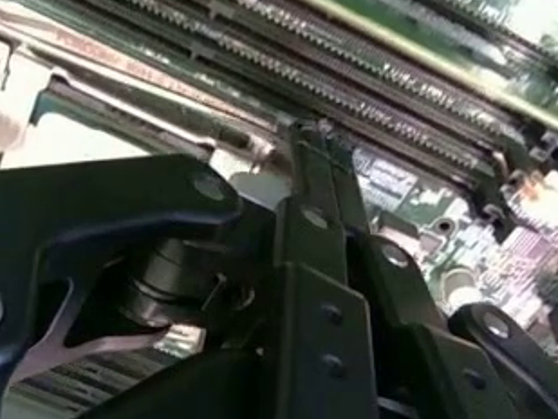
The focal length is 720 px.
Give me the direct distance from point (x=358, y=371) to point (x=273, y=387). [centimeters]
1.2 centimeters
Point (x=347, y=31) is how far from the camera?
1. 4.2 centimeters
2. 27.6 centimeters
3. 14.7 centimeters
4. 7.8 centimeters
3
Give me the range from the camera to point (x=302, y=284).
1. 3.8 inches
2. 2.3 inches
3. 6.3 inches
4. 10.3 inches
1
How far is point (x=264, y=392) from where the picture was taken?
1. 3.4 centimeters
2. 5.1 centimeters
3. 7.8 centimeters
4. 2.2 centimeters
3
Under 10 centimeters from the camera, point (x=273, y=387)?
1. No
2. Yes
2
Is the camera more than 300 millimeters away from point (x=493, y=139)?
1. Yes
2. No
2
